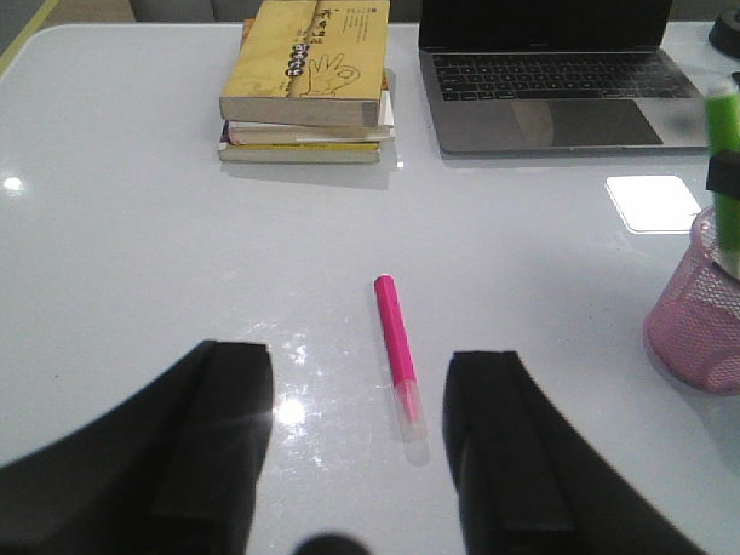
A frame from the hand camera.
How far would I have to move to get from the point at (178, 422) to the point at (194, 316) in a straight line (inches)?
Going straight from the point at (178, 422) to the point at (194, 316) covers 14.4 inches.

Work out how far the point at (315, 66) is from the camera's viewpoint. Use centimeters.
Looking through the camera, the point at (315, 66) is about 56.4 centimeters away.

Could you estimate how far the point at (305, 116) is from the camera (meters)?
The distance from the camera to the point at (305, 116) is 0.539 meters.

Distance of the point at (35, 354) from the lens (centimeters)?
Looking through the camera, the point at (35, 354) is about 41.4 centimeters away.

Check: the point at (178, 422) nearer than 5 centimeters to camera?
No

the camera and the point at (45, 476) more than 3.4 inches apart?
No

